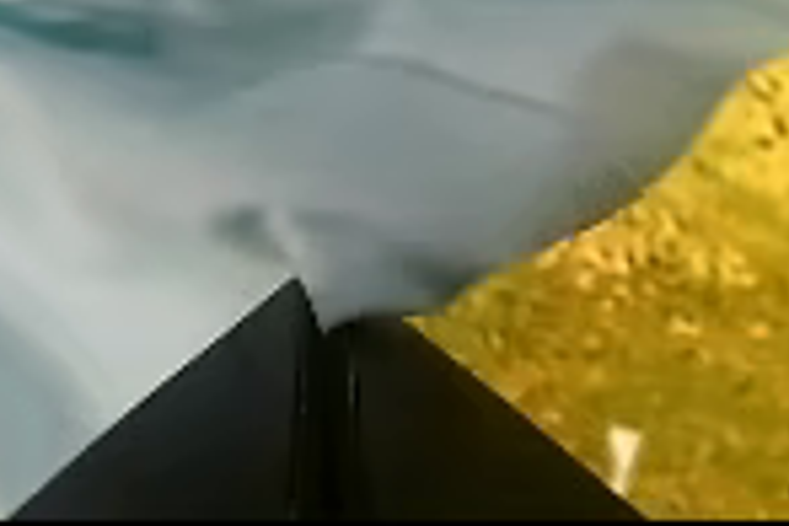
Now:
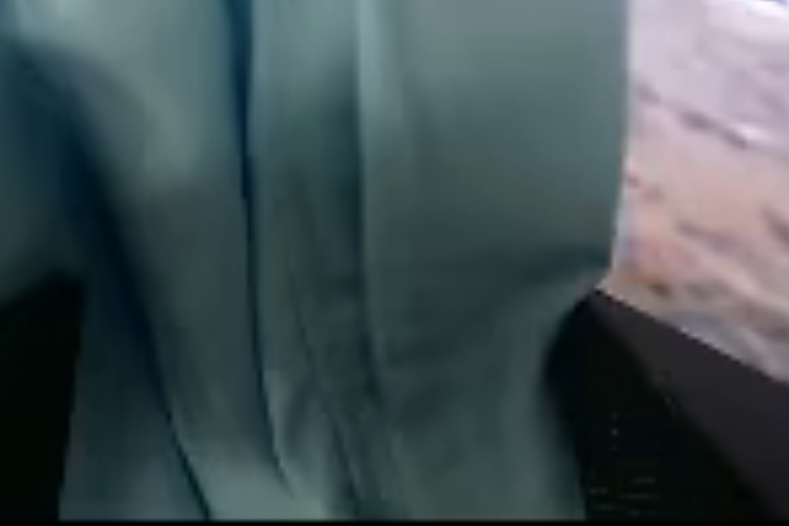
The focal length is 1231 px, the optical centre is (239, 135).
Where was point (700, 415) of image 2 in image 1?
on the gripper
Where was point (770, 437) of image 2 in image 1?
on the gripper
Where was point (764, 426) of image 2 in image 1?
on the gripper
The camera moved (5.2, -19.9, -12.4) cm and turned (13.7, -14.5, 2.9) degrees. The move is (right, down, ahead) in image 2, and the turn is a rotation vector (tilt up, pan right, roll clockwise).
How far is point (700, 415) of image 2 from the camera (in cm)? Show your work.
Same point in image 1: it moves with the camera, so can't triangulate
Depth by eye: about 12.1 cm
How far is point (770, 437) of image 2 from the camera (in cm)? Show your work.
Same point in image 1: it moves with the camera, so can't triangulate
Depth by eye: about 11.5 cm
